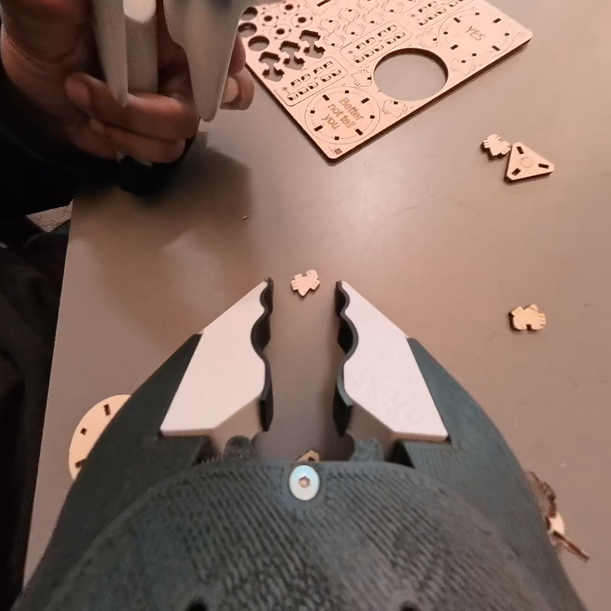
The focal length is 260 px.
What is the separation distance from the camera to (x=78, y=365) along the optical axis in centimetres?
15.5

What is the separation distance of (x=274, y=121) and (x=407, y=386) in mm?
207

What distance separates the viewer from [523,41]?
189 mm

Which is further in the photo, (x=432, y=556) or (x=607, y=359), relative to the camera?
(x=607, y=359)

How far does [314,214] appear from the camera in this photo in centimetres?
17.0

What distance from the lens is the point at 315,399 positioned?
0.464ft

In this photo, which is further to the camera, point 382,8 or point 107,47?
point 382,8

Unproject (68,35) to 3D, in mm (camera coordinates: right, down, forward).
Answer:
(-102, -117, 111)

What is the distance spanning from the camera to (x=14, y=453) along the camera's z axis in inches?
5.86

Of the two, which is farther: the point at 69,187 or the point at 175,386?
the point at 69,187

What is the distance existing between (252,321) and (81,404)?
0.132 metres

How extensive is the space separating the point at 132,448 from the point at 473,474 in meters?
0.076

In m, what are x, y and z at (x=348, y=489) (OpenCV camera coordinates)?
(0.008, 0.035, 0.049)

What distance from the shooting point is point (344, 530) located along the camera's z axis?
4.4 centimetres

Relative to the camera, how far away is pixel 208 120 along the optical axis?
120mm

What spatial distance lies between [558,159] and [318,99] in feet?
0.550

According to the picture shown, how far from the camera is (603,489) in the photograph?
122 mm
